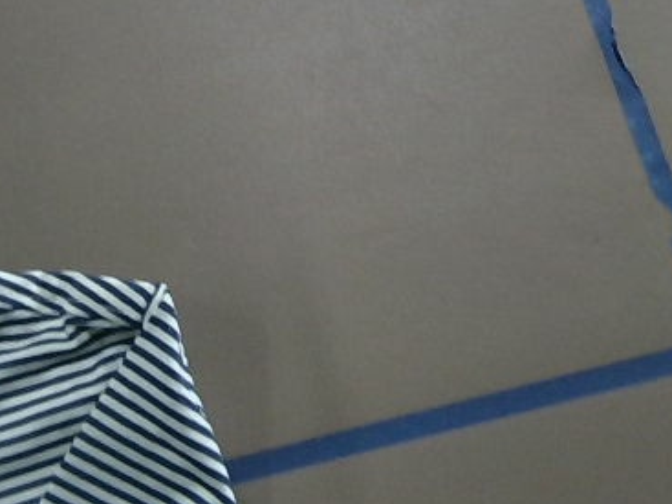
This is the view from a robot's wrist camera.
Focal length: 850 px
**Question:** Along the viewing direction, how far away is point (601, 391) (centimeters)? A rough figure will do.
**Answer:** 34 cm

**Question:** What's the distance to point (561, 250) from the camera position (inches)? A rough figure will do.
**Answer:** 14 in

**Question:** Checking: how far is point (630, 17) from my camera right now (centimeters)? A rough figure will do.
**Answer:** 37 cm

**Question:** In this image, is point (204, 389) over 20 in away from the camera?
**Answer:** Nope

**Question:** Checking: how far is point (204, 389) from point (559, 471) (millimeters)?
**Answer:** 139 mm

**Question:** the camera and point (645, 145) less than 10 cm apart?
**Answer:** Nope

